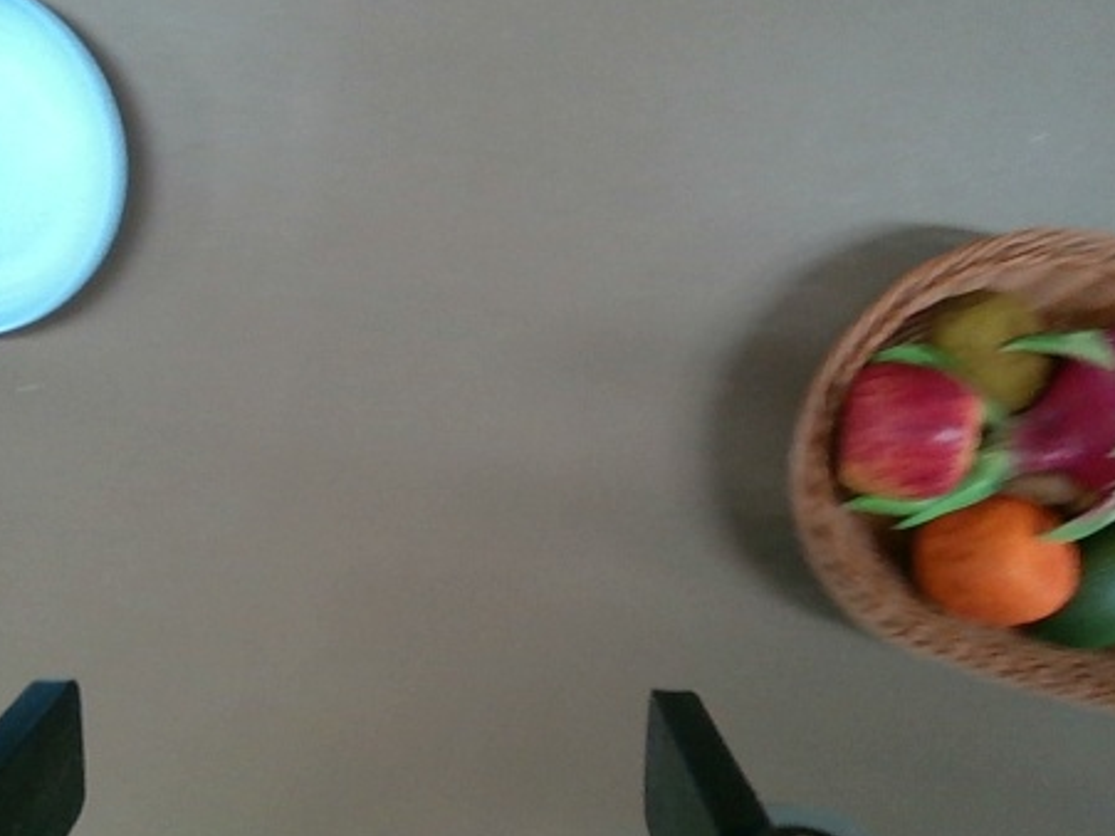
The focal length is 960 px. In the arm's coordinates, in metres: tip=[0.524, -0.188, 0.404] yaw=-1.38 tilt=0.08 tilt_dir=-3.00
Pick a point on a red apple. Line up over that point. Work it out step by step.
Red apple: at (908, 419)
Where the gripper would land: (411, 371)
Offset right in the picture ≈ 0.247 m
Offset up in the picture ≈ -0.012 m
Picture right, in the arm's axes = (cos(yaw), sin(yaw)) = (cos(-1.38), sin(-1.38)) = (0.190, -0.982)
Picture up, in the arm's axes = (-sin(yaw), cos(yaw)) = (0.982, 0.190)
Move = offset right · picture right + offset up · picture up = 0.247 · (0.190, -0.982) + (-0.012) · (0.982, 0.190) = (0.035, -0.245) m
Goal = tip + move = (0.524, -0.188) + (0.035, -0.245) = (0.559, -0.433) m
Distance to move = √(0.035² + (-0.245)²) = 0.247 m
Lined up to begin with (within 0.02 m)? 0.247 ≥ 0.02, so no
